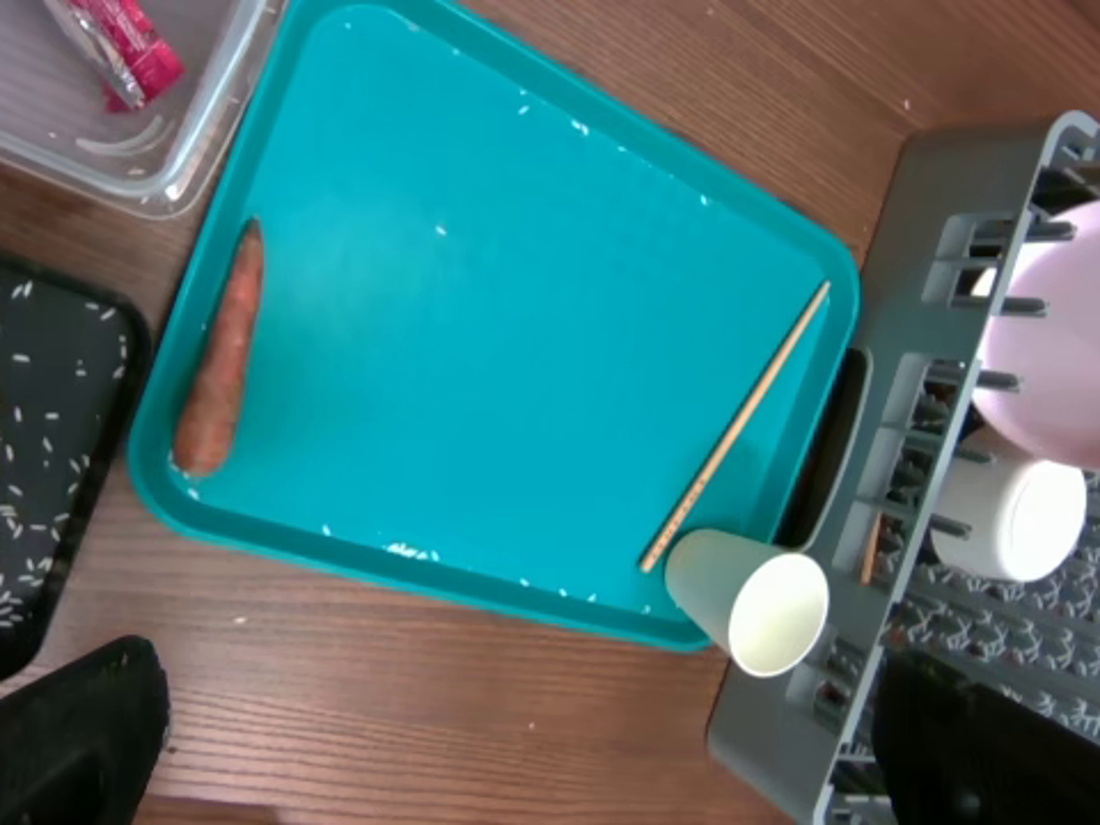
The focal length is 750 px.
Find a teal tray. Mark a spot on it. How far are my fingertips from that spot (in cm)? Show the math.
Where the fingertips would meet: at (515, 678), depth: about 9.5 cm
Teal tray: at (544, 283), depth: about 44.0 cm
Ahead = object depth - fingertip depth = 44.0 - 9.5 = 34.5 cm
Right of the fingertips: about 1.4 cm
Down from the fingertips: about -11.2 cm
Distance = sqrt(ahead^2 + right^2 + down^2) = sqrt(34.5^2 + 1.4^2 + (-11.2)^2) = 36.3 cm
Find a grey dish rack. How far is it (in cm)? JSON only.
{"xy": [1078, 640], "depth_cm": 68.8}
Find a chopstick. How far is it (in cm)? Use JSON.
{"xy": [803, 321], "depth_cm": 51.9}
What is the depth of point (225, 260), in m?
0.36
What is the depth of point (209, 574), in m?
0.40
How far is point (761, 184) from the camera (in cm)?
49.3
